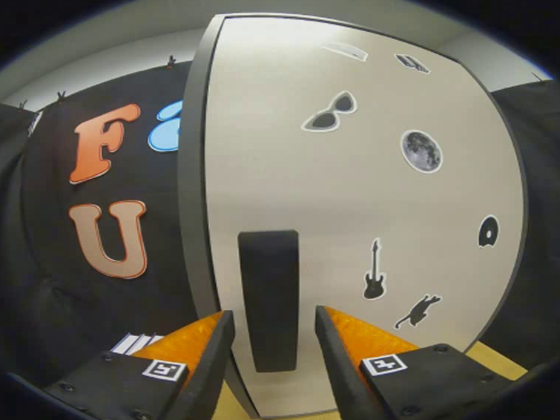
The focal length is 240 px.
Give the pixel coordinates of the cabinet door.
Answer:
[354, 205]

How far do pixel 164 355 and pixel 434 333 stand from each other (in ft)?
0.847

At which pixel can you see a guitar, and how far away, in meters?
[372, 279], 0.171 meters

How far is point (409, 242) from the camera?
0.172 m

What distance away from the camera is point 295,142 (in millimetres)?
153

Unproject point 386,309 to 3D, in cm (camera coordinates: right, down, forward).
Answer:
(9.2, 9.4, 17.7)

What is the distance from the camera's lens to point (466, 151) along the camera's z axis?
0.578ft

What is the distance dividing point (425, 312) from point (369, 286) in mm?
86

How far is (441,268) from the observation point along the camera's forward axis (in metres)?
0.181

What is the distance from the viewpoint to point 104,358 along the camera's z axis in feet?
0.195

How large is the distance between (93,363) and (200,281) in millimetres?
94

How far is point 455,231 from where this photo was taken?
18.0 cm

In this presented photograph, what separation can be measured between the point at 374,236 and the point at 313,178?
0.065m

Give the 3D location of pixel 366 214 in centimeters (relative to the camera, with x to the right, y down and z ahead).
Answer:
(6.1, 0.2, 16.4)

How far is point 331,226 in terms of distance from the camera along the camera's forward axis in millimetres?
161

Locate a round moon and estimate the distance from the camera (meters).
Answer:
(421, 151), 0.169 meters

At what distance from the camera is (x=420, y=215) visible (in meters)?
0.172
